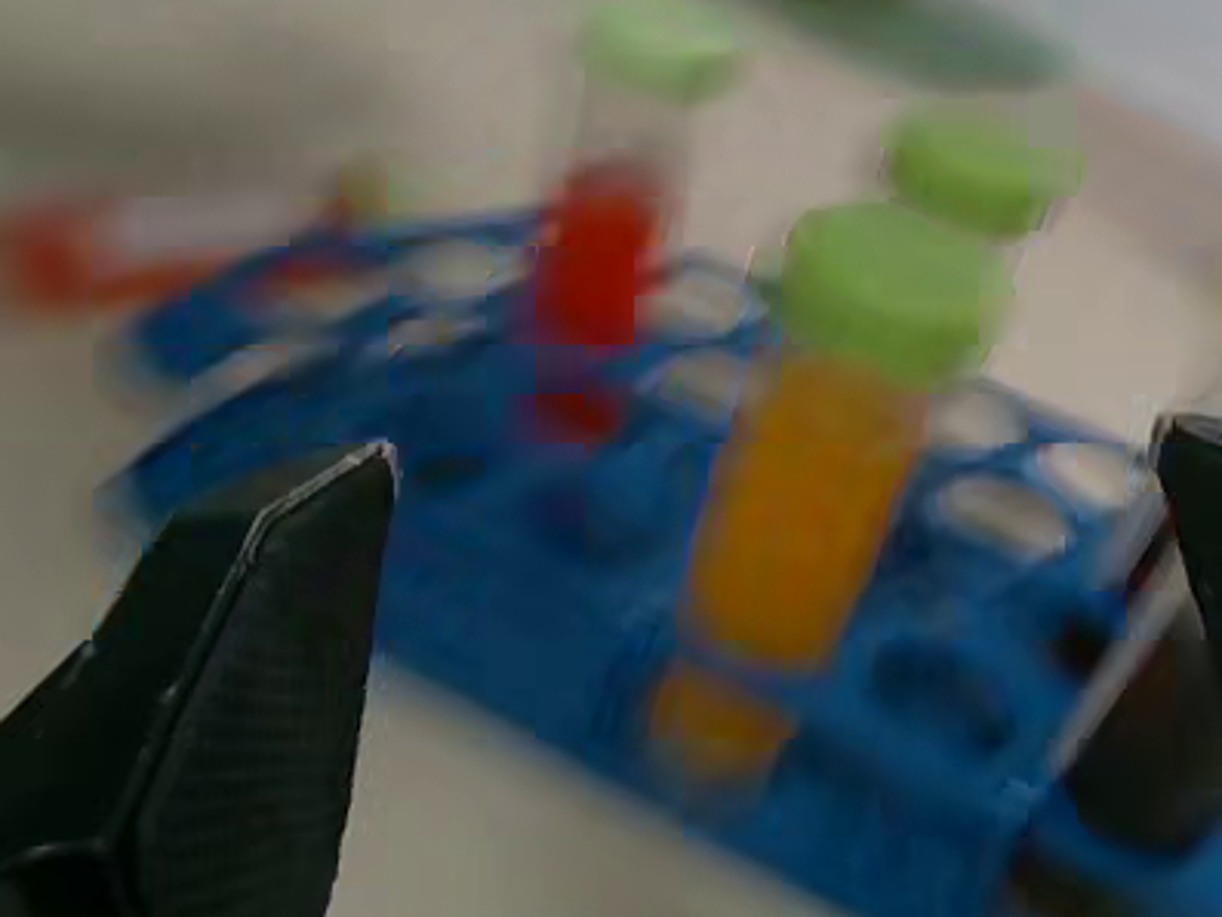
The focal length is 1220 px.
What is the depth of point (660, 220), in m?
0.264
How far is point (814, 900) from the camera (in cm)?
22.3
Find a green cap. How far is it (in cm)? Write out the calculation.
Location: (900, 293)
Edges: (786, 252), (995, 326)
Size in the image = sqrt((995 - 786)^2 + (326 - 252)^2) = 222 px
True size: about 3.3 cm
Depth = focal length * true size / size in the image = 1220 * 3.3 / 222 = 18.1 cm
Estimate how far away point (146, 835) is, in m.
0.059
